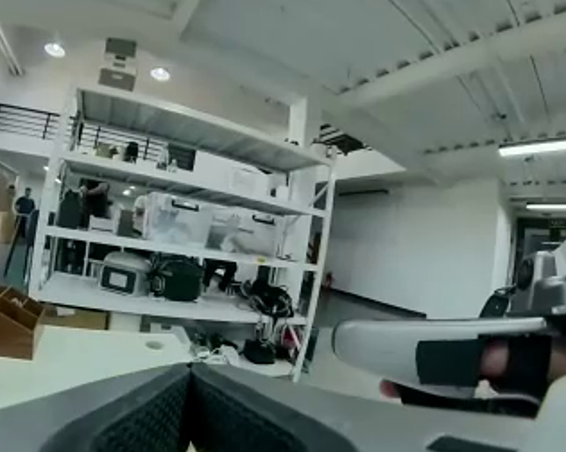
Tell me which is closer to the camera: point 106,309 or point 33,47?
point 106,309

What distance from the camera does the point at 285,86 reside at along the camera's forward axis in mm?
2532

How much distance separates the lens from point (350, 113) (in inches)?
125.18

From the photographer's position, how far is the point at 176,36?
6.045 feet

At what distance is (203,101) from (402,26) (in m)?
6.022

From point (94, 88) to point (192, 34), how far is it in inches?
47.64

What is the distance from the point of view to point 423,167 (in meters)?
4.354

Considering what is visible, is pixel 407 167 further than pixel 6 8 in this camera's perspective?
Yes

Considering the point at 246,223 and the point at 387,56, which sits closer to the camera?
the point at 246,223

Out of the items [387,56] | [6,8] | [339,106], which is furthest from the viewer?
[339,106]

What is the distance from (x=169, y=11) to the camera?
1722 millimetres

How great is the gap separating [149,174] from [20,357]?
1187 millimetres

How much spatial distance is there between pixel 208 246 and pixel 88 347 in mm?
1249

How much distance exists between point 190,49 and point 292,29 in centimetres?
85.8

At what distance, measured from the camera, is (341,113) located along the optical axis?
10.173ft

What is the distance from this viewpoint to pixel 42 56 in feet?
14.371

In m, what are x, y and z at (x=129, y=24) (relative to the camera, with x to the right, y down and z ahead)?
(-1.065, -1.637, 1.606)

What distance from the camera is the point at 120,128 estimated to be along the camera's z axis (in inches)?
66.67

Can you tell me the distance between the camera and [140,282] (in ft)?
4.804

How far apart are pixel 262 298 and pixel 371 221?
4.924m

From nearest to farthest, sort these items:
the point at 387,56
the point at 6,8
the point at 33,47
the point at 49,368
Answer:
the point at 49,368 < the point at 6,8 < the point at 387,56 < the point at 33,47

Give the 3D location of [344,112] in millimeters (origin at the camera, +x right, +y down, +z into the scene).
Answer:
(752, -1282, 3126)

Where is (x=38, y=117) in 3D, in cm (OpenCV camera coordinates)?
(-573.3, -285.6, 454.4)
